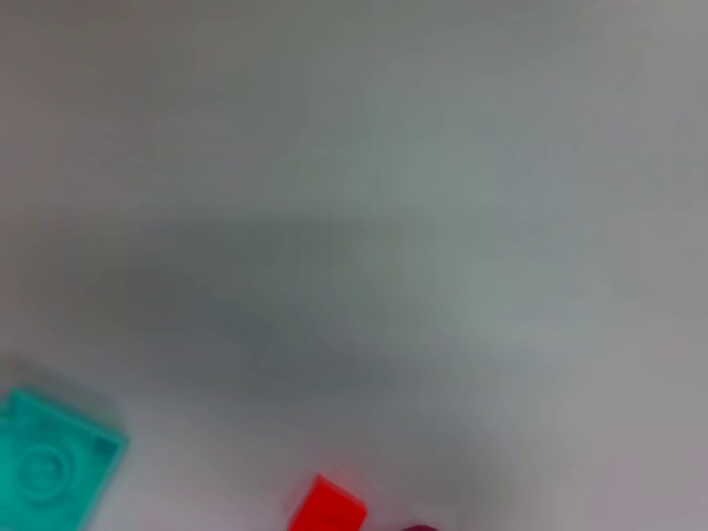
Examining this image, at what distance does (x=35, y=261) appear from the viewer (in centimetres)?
18.6

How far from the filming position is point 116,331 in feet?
0.610

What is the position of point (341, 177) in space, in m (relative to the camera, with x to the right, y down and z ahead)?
(-0.001, -0.027, 0.194)

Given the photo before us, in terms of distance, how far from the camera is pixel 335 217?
7.58 inches

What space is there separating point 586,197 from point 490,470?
0.083 meters

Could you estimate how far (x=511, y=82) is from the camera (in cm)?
19.9

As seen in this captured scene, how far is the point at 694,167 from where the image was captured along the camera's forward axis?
20.1 cm

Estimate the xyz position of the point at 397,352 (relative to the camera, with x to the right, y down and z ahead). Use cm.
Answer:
(1.5, 2.3, 19.1)

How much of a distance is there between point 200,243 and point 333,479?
0.075 metres

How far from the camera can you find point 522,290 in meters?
0.195

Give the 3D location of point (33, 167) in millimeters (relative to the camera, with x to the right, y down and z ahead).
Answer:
(-86, -28, 188)

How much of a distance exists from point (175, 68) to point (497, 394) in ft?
0.427

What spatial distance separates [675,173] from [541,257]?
48 millimetres

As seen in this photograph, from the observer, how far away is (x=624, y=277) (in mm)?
197

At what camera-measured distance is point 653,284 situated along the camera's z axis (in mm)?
197

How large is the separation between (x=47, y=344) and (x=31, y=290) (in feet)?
0.051

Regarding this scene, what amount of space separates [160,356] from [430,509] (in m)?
0.086

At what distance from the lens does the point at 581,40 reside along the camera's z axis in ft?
0.662
